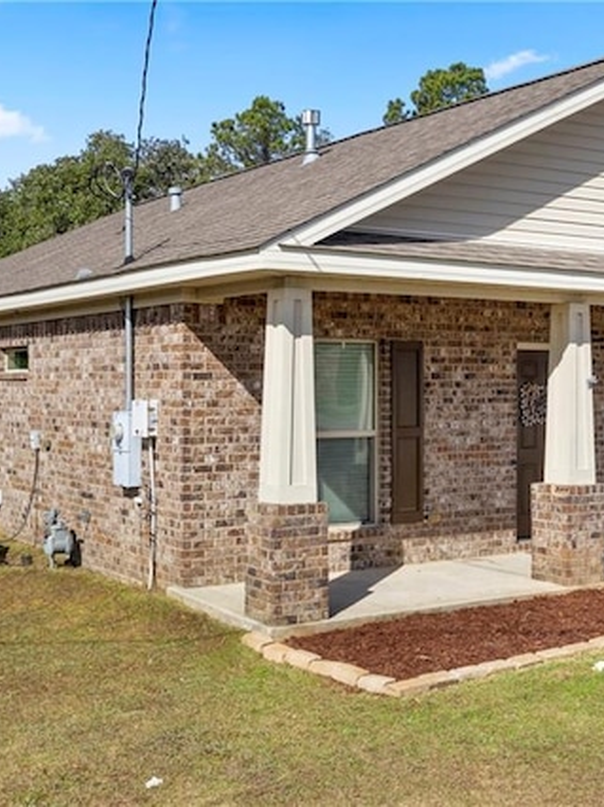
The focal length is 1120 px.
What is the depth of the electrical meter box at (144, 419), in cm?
1110.9
